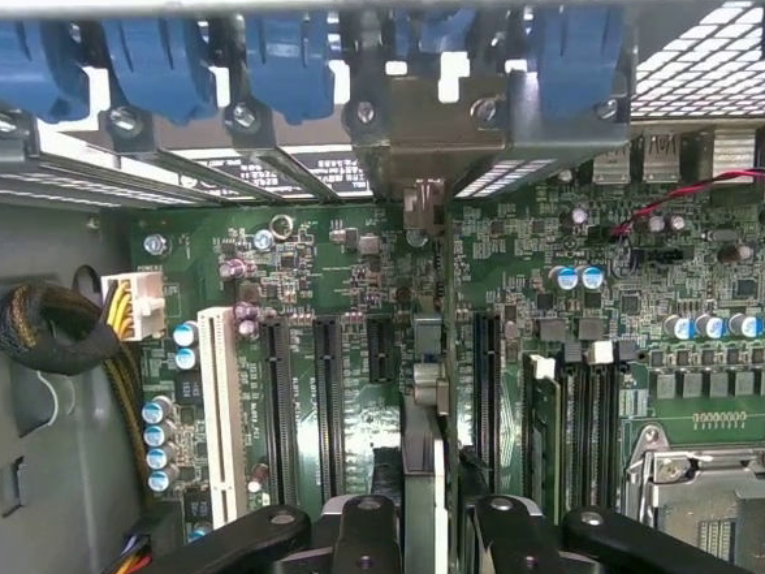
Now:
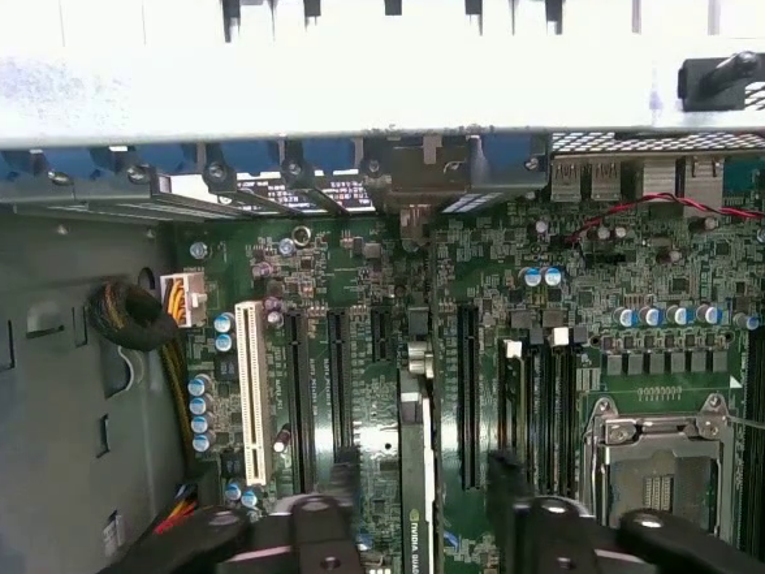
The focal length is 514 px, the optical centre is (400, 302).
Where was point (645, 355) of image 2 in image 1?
[704, 375]
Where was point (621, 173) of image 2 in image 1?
[680, 149]
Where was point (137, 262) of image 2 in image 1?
[72, 258]
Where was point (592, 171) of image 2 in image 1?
[645, 146]
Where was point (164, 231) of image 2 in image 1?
[112, 220]
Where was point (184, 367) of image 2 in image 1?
[138, 388]
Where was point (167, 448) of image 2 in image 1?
[116, 488]
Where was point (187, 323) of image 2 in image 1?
[137, 335]
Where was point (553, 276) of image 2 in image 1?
[593, 277]
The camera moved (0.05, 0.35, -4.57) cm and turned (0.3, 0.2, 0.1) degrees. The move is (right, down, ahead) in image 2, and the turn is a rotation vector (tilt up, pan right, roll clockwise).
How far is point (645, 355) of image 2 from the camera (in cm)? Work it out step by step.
In image 1: (704, 375)
Lens distortion: small
Corrected for the turn = (704, 375) rotated by (-0.3, -0.2, -0.1) degrees = (702, 377)
Disparity in x = 702 − 645 = 57 px
Pixels from centre = 702 − 400 = 302 px
Depth = (focal length × move right − pixels from centre × move ahead) ÷ disparity = (514 × 0.05 − 302 × (-4.57)) ÷ 57 = (25.7 − (-1380.14)) ÷ 57 = 1405.84 ÷ 57 = 24.7 cm
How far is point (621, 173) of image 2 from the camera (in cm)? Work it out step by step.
In image 1: (680, 149)
Lens distortion: small
Corrected for the turn = (680, 149) rotated by (-0.3, -0.2, -0.1) degrees = (677, 152)
Disparity in x = 677 − 621 = 56 px
Pixels from centre = 677 − 400 = 277 px
Depth = (focal length × move right − pixels from centre × move ahead) ÷ disparity = (514 × 0.05 − 277 × (-4.57)) ÷ 56 = (25.7 − (-1265.89)) ÷ 56 = 1291.59 ÷ 56 = 23.1 cm
